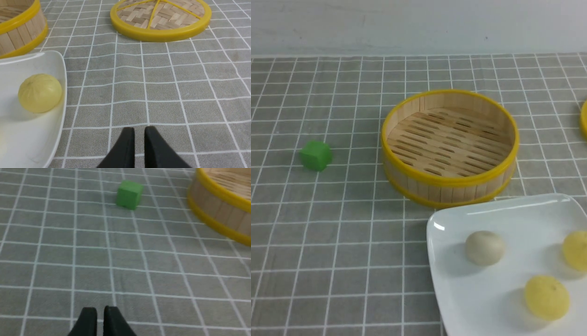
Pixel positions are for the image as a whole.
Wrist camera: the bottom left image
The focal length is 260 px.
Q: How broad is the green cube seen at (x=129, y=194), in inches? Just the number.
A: 1.6
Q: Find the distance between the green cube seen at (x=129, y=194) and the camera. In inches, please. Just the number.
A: 16.2
